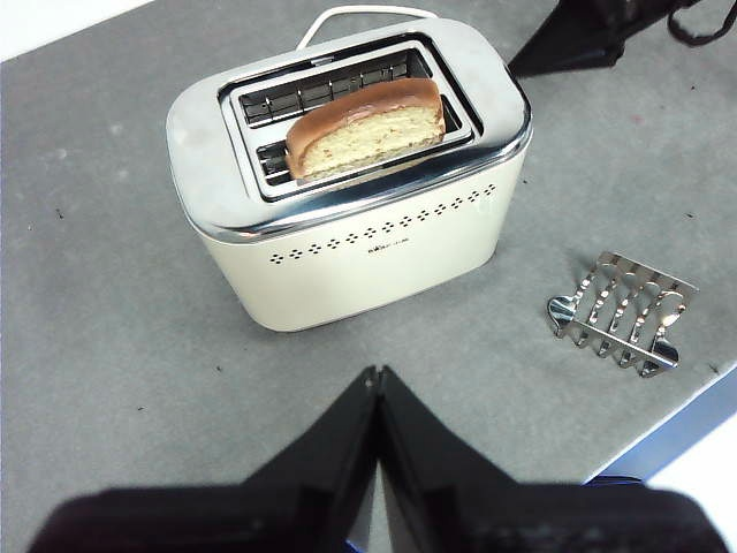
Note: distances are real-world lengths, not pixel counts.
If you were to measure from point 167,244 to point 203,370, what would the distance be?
0.144m

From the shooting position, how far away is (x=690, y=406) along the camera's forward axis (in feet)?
1.475

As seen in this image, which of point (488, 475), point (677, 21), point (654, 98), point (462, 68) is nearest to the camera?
point (488, 475)

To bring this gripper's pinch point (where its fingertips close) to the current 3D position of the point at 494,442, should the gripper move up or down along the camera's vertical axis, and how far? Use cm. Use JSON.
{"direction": "down", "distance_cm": 11.0}

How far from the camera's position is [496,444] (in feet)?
1.424

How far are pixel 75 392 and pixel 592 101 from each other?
2.005 feet

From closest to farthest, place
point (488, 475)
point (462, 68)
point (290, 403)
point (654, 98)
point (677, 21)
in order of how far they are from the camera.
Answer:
point (488, 475) < point (462, 68) < point (290, 403) < point (654, 98) < point (677, 21)

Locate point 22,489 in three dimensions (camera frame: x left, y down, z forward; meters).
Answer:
(0.292, 0.174, 0.430)

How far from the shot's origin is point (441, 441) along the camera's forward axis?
9.2 cm

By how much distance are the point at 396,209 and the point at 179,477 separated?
287 millimetres

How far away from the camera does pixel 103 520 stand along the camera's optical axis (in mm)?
54

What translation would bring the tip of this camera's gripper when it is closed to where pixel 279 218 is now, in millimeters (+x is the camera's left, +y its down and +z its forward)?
(60, -63, 190)

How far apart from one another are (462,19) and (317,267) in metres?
0.464

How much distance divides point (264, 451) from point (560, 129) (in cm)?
45.4

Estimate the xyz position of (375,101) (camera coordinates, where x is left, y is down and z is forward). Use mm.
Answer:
(1, -103, 308)

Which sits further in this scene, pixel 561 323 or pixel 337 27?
pixel 337 27

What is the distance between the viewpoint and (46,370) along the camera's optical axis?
476 mm

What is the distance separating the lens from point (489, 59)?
37.8 cm

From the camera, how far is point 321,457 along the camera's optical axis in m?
0.086

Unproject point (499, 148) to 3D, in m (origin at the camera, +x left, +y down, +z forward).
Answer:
(-0.080, -0.085, 0.342)

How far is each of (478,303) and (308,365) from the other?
16.8cm

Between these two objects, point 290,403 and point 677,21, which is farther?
point 677,21

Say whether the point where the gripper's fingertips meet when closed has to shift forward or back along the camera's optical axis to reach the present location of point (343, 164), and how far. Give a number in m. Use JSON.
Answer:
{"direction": "forward", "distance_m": 0.201}

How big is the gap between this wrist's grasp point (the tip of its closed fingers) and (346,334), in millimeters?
353

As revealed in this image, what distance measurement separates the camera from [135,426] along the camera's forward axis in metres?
0.451

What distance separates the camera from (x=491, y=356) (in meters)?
0.467

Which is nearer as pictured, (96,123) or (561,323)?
(561,323)
